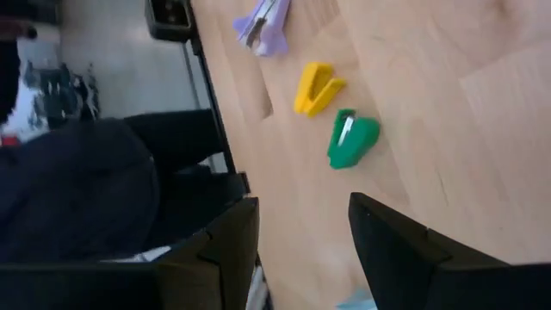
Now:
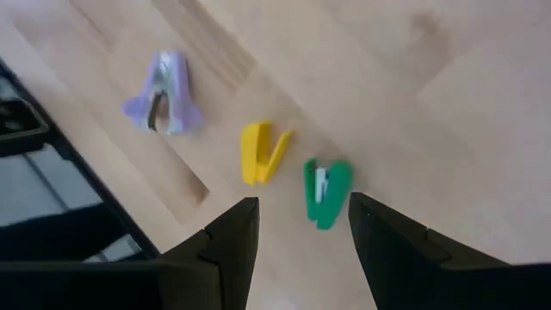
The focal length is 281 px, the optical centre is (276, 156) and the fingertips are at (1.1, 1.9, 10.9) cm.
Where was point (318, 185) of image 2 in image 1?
[344, 131]
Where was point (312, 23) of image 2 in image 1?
out of view
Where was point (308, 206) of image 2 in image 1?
[330, 144]
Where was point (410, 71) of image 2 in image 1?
[465, 54]
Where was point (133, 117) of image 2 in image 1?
[238, 32]
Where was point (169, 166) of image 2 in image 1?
[253, 82]
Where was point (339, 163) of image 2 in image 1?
[368, 119]
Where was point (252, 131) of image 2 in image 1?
[312, 70]
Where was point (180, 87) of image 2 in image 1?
[276, 17]
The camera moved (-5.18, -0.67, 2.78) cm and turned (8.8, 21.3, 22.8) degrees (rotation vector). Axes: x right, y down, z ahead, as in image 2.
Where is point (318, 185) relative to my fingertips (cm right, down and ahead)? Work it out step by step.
Match in image 1: (344, 131)
Lens distortion: small
With the camera's turn undone = (344, 131) rotated by (-8.8, -21.3, -22.8) degrees = (234, 170)
Parallax in x = 234 − 318 = -84 px
Pixels from centre = 234 − 276 = -42 px
Depth = (focal length × move right − pixels from centre × move ahead) ÷ parallax = (281 × (-5.18) − (-42) × 2.78) ÷ (-84) = (-1455.58 − (-116.76)) ÷ (-84) = -1338.82 ÷ (-84) = 15.9 cm
Right of the camera = (x − centre x) × depth ÷ focal length = (318 − 276) × 15.9 ÷ 281 = 2.4 cm
Down from the camera = (y − centre y) × depth ÷ focal length = (185 − 156) × 15.9 ÷ 281 = 1.6 cm
From the fingertips = (right, down, depth) − fingertips = (2.4, 1.6, 15.9) − (1.1, 1.9, 10.9) = (1.3, -0.3, 5.0) cm
Between the fingers? no
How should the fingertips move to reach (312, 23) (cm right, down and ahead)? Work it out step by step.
Match in image 1: out of view, so can't triangulate
Estimated depth ≈ 15.1 cm
Right of the camera = (x − centre x) × depth ÷ focal length = (312 − 276) × 15.1 ÷ 281 = 1.9 cm
Down from the camera = (y − centre y) × depth ÷ focal length = (23 − 156) × 15.1 ÷ 281 = -7.1 cm
From the fingertips = (right, down, depth) − fingertips = (1.9, -7.1, 15.1) − (1.1, 1.9, 10.9) = (0.8, -9.0, 4.2) cm
Between the fingers? no
